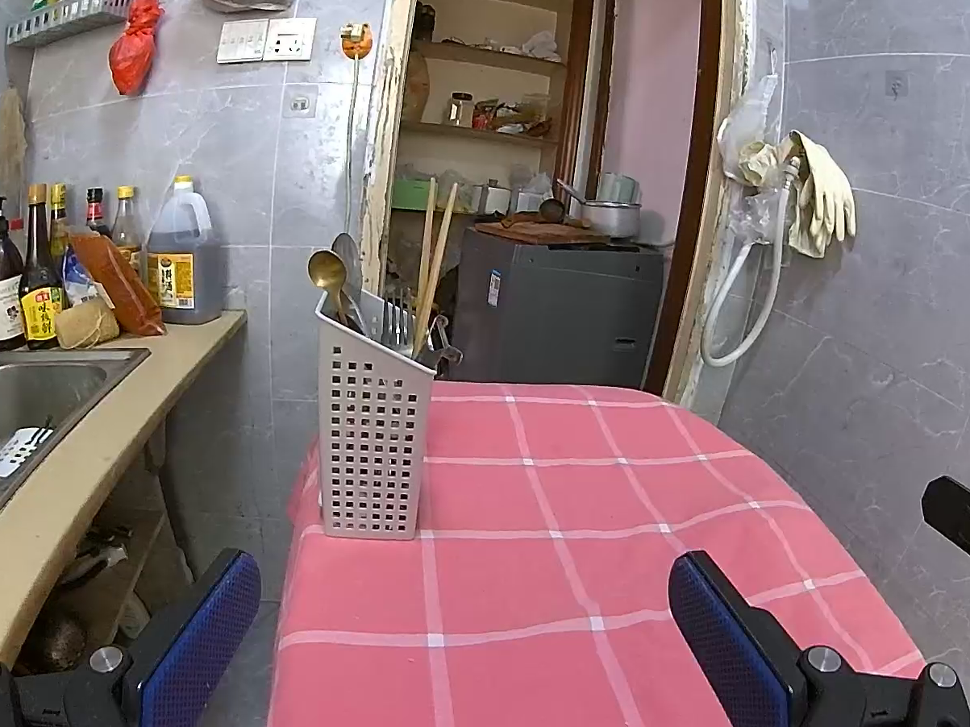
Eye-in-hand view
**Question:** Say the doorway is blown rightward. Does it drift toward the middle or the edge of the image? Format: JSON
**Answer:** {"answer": "the edge"}

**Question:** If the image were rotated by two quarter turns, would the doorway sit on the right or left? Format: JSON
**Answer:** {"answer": "left"}

